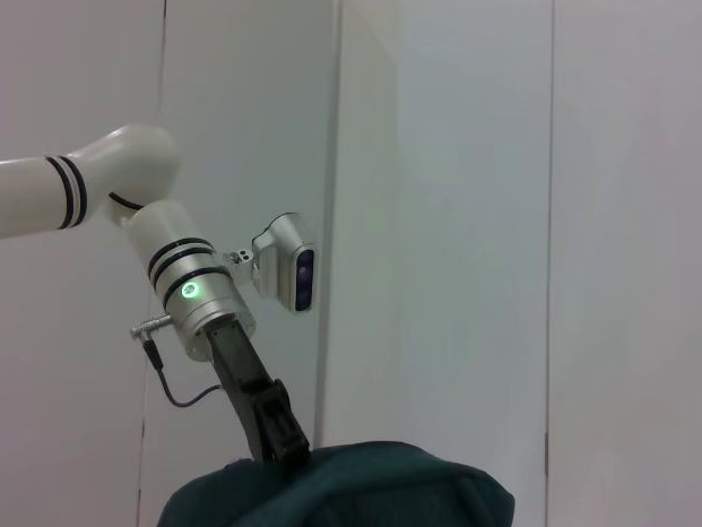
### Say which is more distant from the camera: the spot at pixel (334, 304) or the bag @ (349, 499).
spot at pixel (334, 304)

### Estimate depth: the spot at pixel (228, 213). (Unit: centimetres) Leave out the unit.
147.3

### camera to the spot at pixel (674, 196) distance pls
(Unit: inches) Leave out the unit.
23.6

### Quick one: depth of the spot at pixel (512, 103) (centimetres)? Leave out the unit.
82.2

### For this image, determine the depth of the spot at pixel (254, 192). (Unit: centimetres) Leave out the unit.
148.1

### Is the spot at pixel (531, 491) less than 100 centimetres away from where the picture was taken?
Yep

